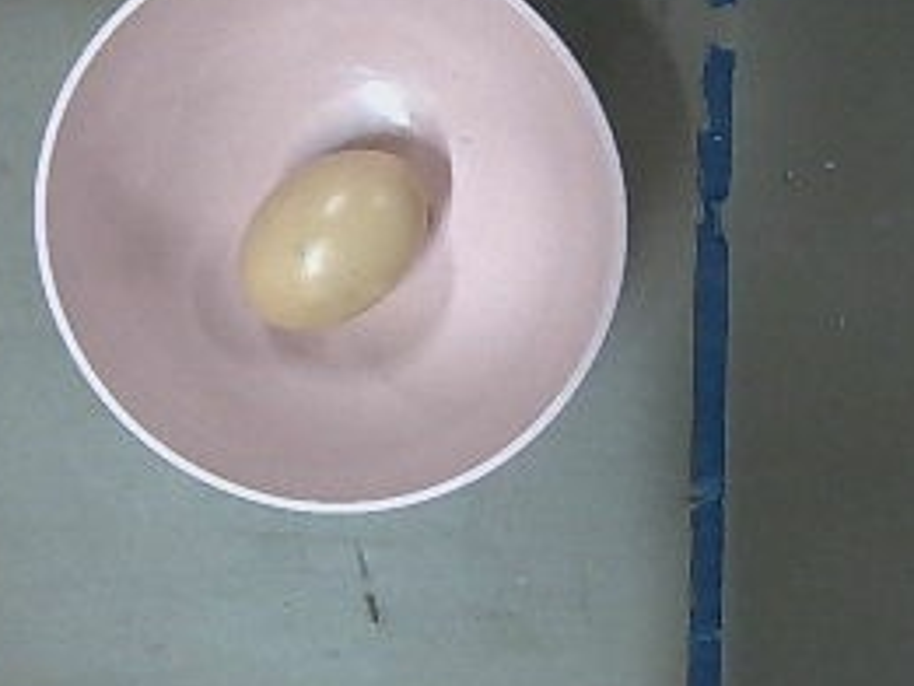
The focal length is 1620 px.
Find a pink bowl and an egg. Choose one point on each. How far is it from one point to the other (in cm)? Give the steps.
Pink bowl: pixel (278, 50), depth ≈ 42.6 cm
Egg: pixel (341, 225), depth ≈ 42.1 cm
Gap in the image plane ≈ 4.9 cm
Depth gap = 42.6 - 42.1 = 0.5 cm
Total distance = √(gap in the image plane² + depth gap²) = √(4.9² + 0.5²) = 4.9 cm
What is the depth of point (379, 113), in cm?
44.3
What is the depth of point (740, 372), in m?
0.461
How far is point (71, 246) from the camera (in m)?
0.402
